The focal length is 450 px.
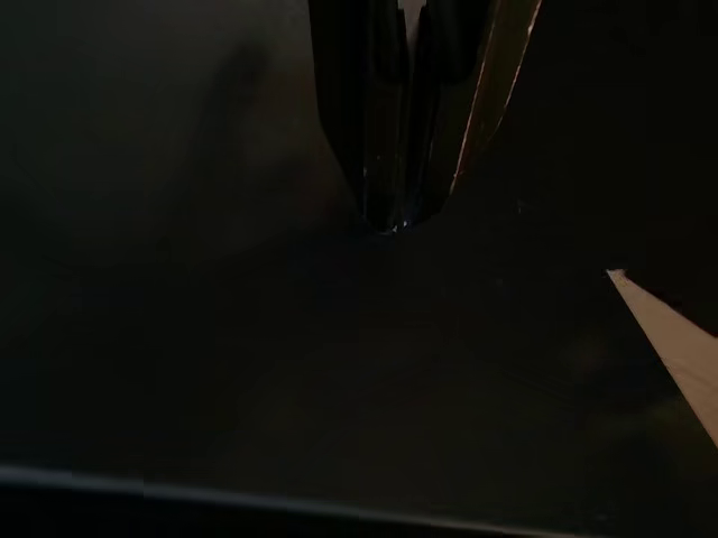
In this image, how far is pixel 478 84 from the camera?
0.063m

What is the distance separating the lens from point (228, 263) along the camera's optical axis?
0.293 feet

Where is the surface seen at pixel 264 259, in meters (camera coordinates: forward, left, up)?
(0.092, 0.020, 0.004)

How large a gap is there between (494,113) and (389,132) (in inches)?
0.64

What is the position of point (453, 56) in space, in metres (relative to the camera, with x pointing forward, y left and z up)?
(0.061, -0.013, 0.031)

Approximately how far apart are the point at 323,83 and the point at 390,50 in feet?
0.036

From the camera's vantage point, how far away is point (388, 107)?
0.068m

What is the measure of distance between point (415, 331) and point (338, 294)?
0.063ft

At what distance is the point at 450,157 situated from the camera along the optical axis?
73mm

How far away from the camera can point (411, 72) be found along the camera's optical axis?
6.7 centimetres

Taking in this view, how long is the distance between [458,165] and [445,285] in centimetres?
3.7

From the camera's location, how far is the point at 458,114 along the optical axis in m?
0.067

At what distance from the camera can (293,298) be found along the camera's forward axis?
93 millimetres

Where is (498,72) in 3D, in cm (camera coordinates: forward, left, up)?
(6.3, -2.0, 2.9)

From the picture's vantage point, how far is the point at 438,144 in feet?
0.232

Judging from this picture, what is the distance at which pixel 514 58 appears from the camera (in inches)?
2.49
